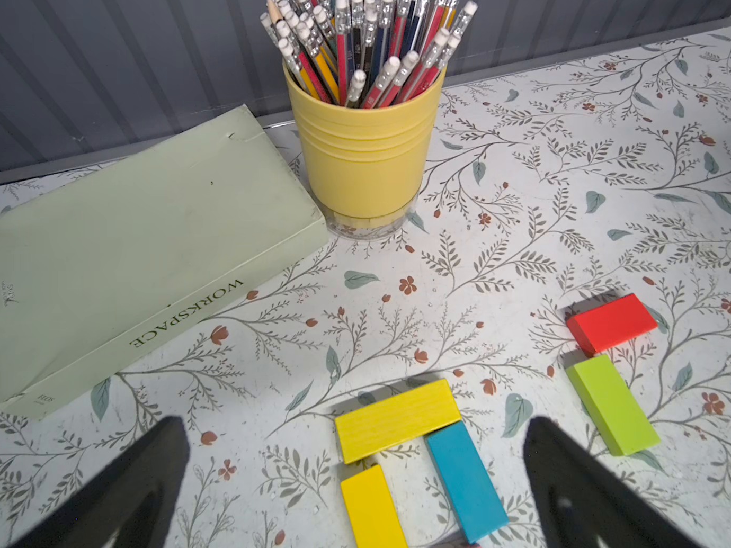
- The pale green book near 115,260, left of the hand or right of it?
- left
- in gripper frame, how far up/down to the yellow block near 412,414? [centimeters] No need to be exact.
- down: 14 cm
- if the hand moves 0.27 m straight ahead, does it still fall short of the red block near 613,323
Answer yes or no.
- no
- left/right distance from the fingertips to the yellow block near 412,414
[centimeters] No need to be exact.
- right: 4 cm
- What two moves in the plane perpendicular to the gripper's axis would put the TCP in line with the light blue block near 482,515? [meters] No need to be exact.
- right: 0.08 m, down: 0.17 m
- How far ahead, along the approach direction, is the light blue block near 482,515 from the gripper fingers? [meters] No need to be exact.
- approximately 0.06 m
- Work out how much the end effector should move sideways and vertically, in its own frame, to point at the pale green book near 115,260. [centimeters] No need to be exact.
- left: 20 cm, down: 7 cm
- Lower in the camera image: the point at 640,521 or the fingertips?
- the point at 640,521
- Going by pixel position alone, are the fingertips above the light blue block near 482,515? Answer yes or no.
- yes
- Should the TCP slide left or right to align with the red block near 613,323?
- right
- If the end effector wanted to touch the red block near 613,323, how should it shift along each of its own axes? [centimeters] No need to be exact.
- right: 21 cm, down: 11 cm, forward: 16 cm
